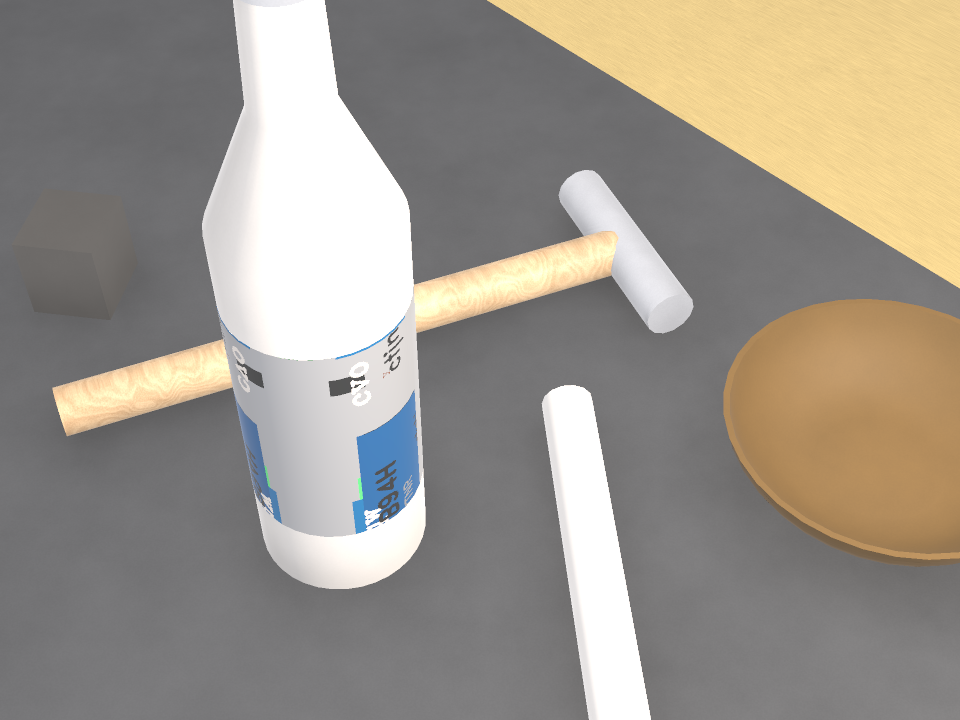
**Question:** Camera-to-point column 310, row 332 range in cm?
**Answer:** 48.8 cm

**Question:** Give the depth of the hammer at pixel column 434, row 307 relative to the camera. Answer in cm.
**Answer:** 70.1 cm

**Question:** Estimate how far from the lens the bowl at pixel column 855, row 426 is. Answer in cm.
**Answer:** 66.7 cm

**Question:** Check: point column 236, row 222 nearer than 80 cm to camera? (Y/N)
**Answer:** Y

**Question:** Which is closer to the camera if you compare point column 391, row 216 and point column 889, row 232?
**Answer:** point column 391, row 216

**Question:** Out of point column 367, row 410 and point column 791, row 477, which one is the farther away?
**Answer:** point column 791, row 477

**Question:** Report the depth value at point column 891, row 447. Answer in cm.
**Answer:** 65.8 cm

